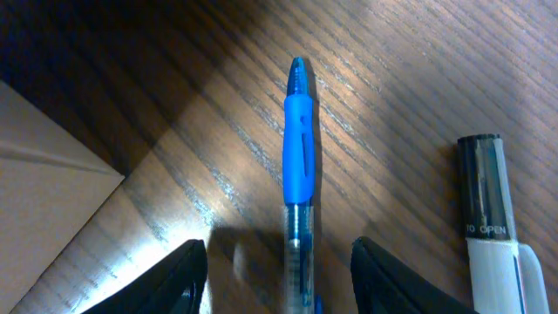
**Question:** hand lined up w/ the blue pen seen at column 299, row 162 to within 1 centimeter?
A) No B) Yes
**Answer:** A

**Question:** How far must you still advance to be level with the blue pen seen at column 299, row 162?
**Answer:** 0.019 meters.

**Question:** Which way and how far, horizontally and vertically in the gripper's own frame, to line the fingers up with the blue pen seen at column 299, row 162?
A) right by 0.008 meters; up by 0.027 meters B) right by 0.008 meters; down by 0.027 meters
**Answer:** A

